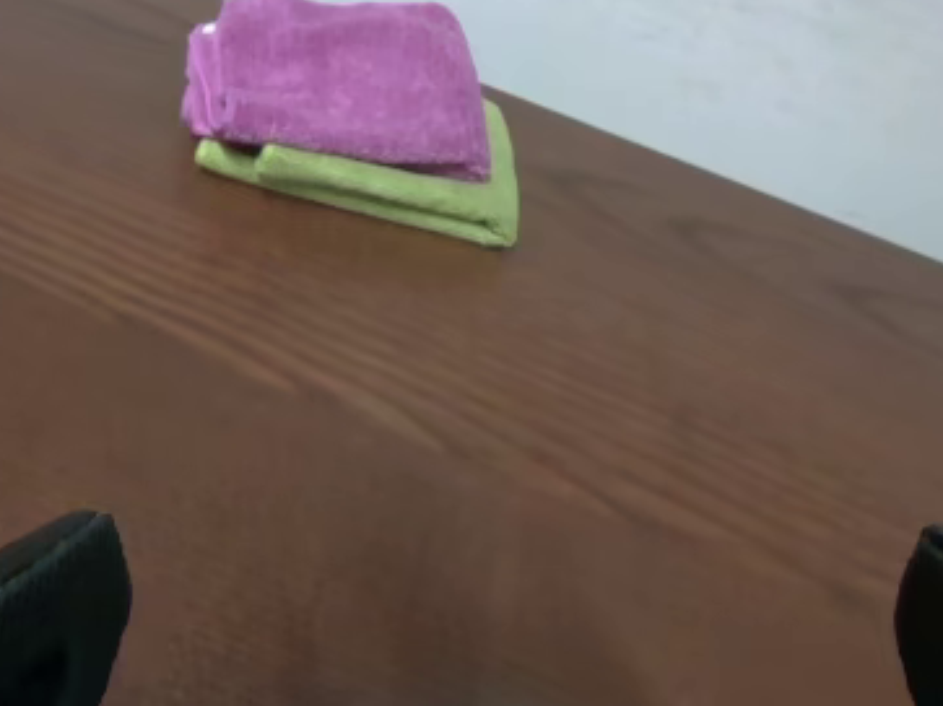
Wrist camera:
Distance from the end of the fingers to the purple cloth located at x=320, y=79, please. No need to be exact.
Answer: about 39 cm
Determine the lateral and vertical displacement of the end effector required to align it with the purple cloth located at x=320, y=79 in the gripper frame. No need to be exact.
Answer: left 10 cm, then down 4 cm
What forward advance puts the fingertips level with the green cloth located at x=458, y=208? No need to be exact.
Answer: about 33 cm
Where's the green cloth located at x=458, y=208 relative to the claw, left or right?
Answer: left
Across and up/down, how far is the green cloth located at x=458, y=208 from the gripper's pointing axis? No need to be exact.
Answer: left 3 cm, then down 10 cm
